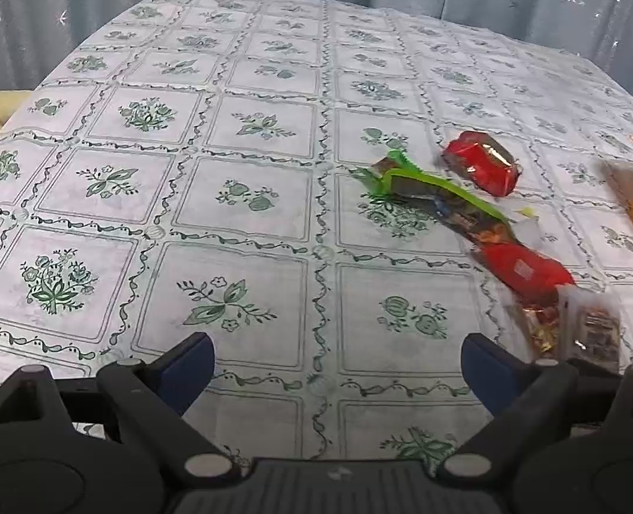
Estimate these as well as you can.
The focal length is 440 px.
How far does the camera sit from the spot at <124, 381>? Answer: The spot at <124, 381> appears at a camera distance of 8.7 centimetres.
Camera distance of the spot at <300, 289>? Answer: From the lens, the spot at <300, 289> is about 24.3 centimetres away.
Which is nearer in depth, the spot at <140, 349> or the spot at <589, 412>? Answer: In the comparison between the spot at <140, 349> and the spot at <589, 412>, the closer to the camera is the spot at <589, 412>.
